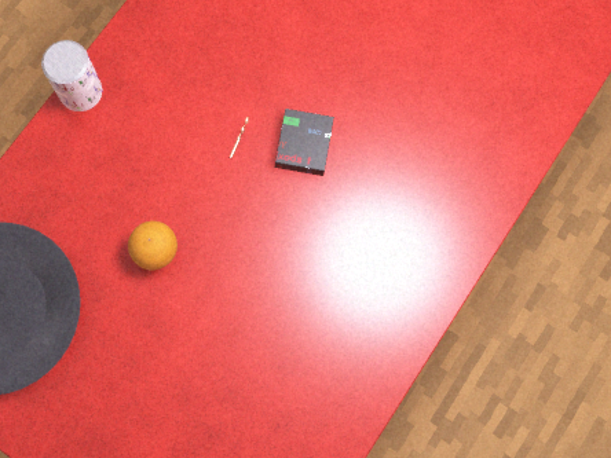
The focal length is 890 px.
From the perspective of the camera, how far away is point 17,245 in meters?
1.26

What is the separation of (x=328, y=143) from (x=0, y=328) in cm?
53.7

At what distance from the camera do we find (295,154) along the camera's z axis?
50.83 inches

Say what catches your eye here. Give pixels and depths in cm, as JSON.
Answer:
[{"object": "can", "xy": [72, 74], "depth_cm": 120.3}, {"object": "box", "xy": [304, 142], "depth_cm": 129.6}]

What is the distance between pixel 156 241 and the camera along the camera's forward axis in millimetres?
1219

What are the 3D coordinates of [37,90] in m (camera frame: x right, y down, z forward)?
(-0.693, -0.360, 2.251)

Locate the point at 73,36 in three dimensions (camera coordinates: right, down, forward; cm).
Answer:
(-61.0, -50.8, 228.7)

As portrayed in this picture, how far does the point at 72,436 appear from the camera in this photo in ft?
4.00

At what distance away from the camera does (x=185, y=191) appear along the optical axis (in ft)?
4.27

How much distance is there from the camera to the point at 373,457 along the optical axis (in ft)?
6.89

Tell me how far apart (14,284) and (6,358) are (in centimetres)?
10.5

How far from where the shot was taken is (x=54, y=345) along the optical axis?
1230 millimetres

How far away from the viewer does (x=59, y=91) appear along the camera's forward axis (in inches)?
48.79
